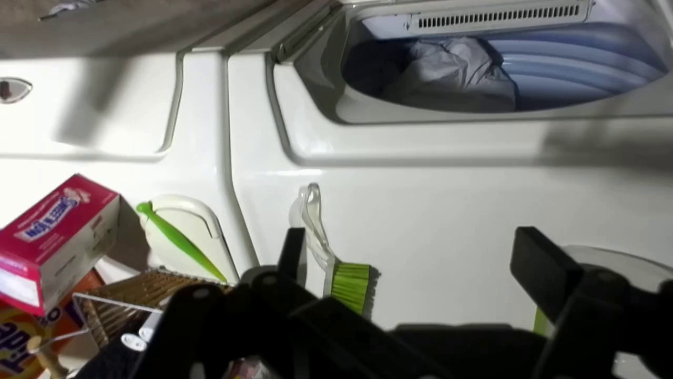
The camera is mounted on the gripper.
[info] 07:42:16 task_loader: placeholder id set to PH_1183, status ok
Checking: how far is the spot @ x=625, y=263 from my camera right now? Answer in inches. approx. 17.7 inches
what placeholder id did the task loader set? the placeholder id was set to PH_1183.
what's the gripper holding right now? nothing, it's open
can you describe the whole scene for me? it's a view over two white laundry machines side by side, with the one on the right open and some pale cloth inside. a brush with green bristles lies on top, and there's a pinkish-red box, a wire basket and some other stuff at the lower left. black gripper parts stick in along the bottom.
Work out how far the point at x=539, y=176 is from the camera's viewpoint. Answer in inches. approx. 16.4 inches
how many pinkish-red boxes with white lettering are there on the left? just one
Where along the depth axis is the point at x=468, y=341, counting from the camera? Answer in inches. approx. 3.6 inches
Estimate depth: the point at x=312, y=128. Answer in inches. approx. 18.9 inches
